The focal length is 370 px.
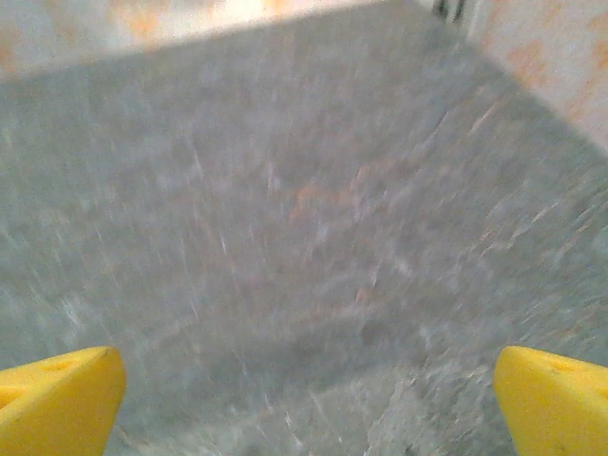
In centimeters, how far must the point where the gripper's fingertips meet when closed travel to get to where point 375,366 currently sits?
9.7

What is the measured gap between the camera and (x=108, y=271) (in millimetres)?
223

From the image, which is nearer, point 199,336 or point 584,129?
point 199,336

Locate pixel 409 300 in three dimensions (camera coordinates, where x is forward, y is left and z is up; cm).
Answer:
(19.8, -5.4, -4.0)

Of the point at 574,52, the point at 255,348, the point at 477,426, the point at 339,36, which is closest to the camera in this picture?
the point at 477,426

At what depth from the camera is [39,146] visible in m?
0.304

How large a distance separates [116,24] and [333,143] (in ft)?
0.899

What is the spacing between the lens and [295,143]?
281mm

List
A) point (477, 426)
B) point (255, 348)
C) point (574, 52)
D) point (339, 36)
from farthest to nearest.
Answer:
point (339, 36)
point (574, 52)
point (255, 348)
point (477, 426)

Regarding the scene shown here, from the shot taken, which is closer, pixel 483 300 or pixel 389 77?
pixel 483 300

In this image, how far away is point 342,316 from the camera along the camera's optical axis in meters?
0.195

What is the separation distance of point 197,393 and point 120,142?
0.217 metres

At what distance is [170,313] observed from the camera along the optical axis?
8.01 inches

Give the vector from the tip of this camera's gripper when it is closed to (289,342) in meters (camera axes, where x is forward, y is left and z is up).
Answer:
(0.095, 0.010, -0.025)

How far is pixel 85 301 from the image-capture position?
212mm

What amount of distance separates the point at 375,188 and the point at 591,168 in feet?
0.474

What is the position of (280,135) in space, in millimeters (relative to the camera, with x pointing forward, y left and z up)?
(289, 21, 70)

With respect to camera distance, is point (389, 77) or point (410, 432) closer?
point (410, 432)

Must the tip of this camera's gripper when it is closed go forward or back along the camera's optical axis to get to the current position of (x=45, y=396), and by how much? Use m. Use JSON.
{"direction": "back", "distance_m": 0.025}

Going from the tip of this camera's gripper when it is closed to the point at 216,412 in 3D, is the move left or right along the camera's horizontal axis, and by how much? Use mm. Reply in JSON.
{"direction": "left", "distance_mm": 43}

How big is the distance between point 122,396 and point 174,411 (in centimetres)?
9.0

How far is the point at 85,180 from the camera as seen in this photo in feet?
0.899

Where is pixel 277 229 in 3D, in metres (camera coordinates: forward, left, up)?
(0.233, 0.019, -0.003)

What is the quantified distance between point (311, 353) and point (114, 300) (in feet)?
0.384

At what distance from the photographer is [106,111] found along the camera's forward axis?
0.328 meters

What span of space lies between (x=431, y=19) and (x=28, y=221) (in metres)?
0.410

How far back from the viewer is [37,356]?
0.635ft
